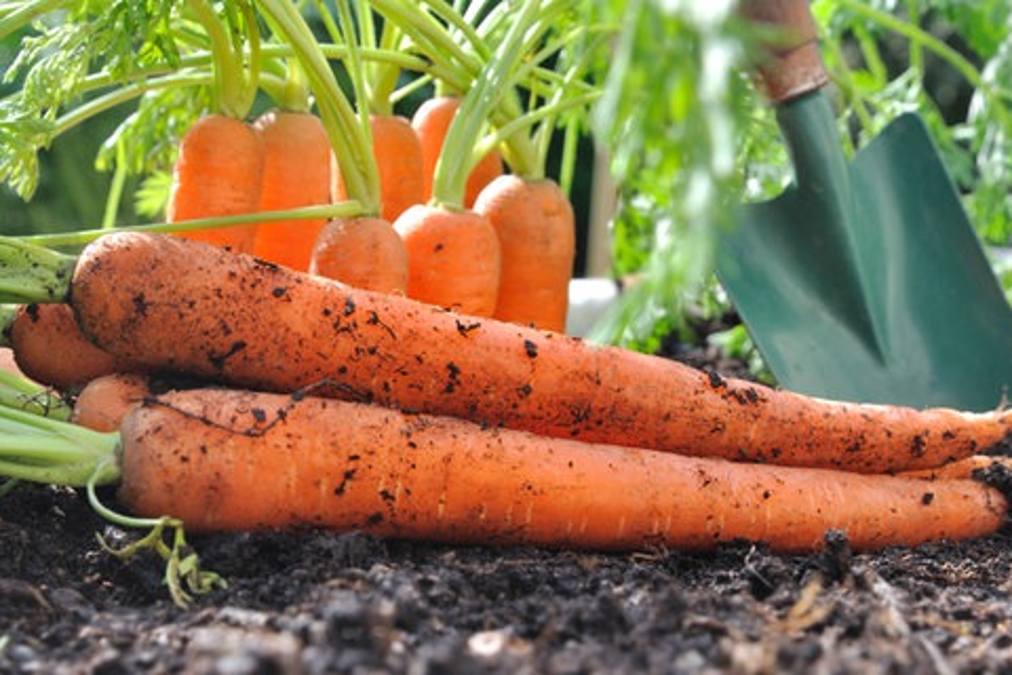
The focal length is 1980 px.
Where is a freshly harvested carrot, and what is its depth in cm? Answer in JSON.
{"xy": [475, 368], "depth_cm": 39.6}
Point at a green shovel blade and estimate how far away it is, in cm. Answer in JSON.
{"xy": [882, 283], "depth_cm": 49.5}
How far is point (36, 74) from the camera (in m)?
0.42
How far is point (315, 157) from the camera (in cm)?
47.1
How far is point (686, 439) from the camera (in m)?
0.41
